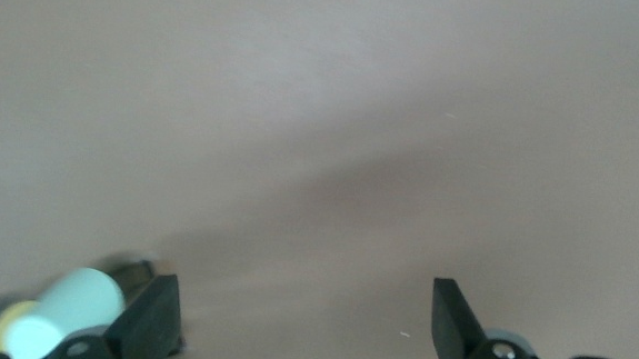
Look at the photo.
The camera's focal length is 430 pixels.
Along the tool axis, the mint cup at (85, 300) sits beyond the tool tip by 10.2 in.
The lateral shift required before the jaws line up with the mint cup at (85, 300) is 9.7 in to the left.
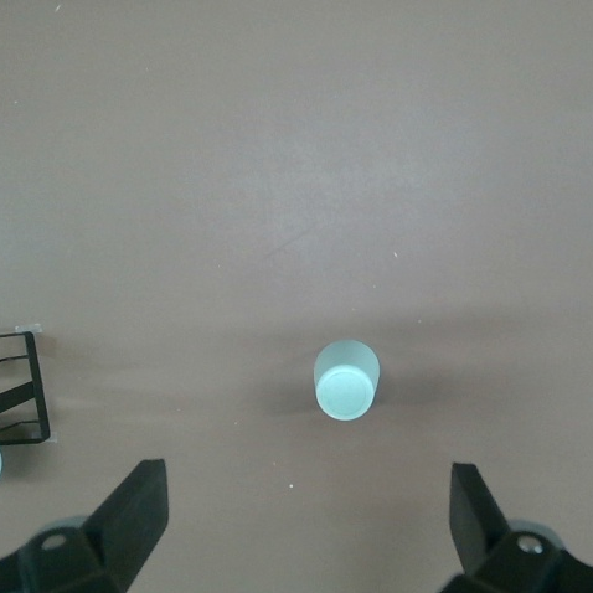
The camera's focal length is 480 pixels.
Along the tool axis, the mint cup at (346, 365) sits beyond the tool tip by 12.0 in.
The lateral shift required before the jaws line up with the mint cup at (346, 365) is 0.6 in to the right.
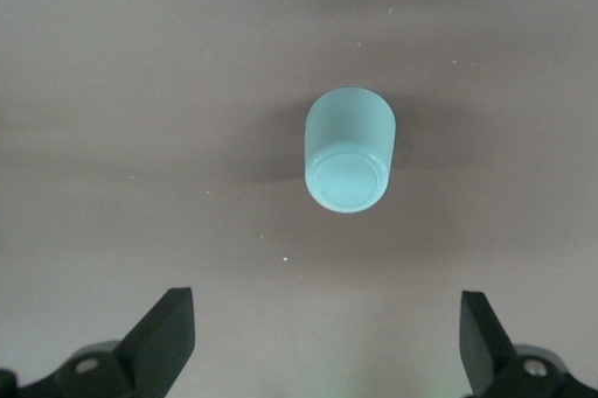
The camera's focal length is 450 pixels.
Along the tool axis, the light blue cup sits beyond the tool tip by 5.8 in.
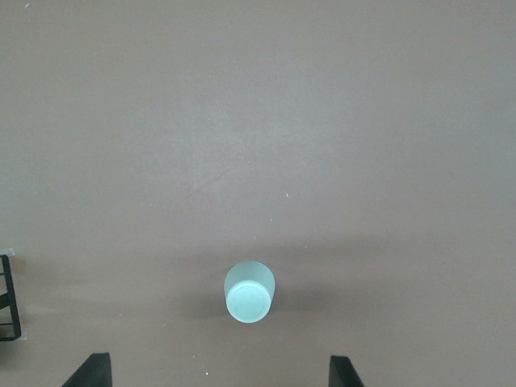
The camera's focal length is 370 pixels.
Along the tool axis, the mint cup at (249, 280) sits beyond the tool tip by 12.0 in.
